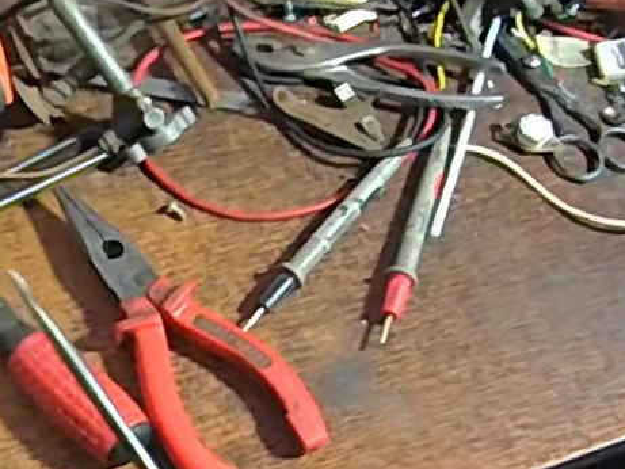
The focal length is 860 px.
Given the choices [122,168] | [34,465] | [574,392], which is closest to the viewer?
[34,465]

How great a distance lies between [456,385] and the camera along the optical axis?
343 millimetres

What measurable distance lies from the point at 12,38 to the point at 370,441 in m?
0.227

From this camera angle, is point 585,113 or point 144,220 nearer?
point 144,220

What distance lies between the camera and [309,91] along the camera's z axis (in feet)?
1.396

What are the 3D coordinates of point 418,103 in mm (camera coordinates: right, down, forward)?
(52, -64, 419)

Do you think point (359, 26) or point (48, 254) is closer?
point (48, 254)

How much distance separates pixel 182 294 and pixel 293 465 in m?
0.077

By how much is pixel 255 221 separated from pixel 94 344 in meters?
0.088

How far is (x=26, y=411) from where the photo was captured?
0.316 m

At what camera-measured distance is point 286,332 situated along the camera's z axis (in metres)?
0.346

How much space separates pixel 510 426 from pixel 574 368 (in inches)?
1.61

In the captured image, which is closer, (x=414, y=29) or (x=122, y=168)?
(x=122, y=168)

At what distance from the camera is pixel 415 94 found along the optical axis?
416 mm

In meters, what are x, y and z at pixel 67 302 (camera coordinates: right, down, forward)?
(-0.098, 0.027, 0.344)

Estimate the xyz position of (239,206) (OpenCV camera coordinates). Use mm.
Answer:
(-32, -12, 380)

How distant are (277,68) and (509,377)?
18.4 centimetres

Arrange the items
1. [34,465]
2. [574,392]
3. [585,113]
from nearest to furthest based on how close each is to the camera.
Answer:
[34,465] → [574,392] → [585,113]

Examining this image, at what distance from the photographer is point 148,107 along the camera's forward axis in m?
0.362

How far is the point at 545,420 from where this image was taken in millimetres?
337

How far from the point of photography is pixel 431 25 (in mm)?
460

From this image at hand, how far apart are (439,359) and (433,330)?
1.3cm

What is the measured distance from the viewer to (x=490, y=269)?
1.237ft
